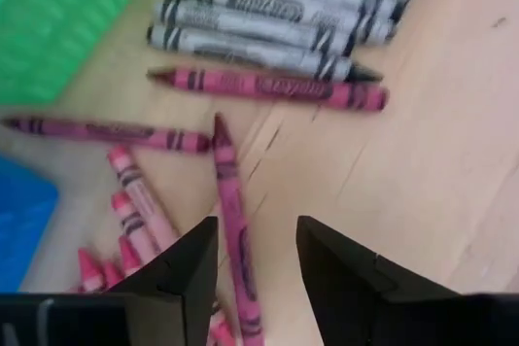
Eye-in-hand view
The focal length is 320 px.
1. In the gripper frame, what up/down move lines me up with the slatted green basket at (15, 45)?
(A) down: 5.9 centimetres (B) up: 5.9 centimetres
(B) up: 5.9 centimetres
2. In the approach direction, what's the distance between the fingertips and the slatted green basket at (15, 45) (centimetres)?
0.6 centimetres
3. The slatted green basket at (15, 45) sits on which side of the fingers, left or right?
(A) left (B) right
(A) left
